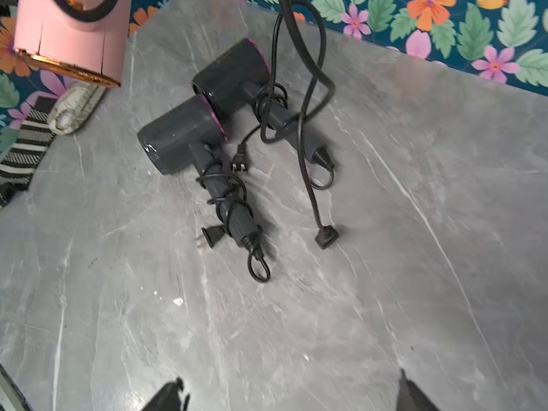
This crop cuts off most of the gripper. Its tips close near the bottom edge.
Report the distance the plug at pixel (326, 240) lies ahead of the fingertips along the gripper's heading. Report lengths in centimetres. 27.8
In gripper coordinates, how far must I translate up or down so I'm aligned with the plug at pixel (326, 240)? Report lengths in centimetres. down 10.0
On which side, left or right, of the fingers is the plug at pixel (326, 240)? right
